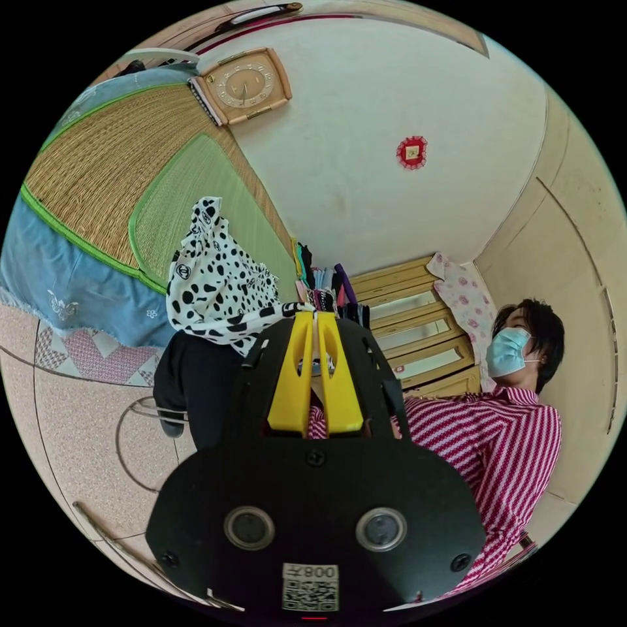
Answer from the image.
> Report the depth value at pixel (438,343). Tell me briefly.
2.20 m.
> depth from camera for pixel (412,191)
Tell me briefly.
Maybe 1.45 m.
> Please tell me the depth of pixel (209,223) as seen from the camera. Answer in a sentence.
It's roughly 0.51 m from the lens.
> Please report the distance between the lens and pixel (390,316). Answer in a sentence.
It's 2.51 m away.
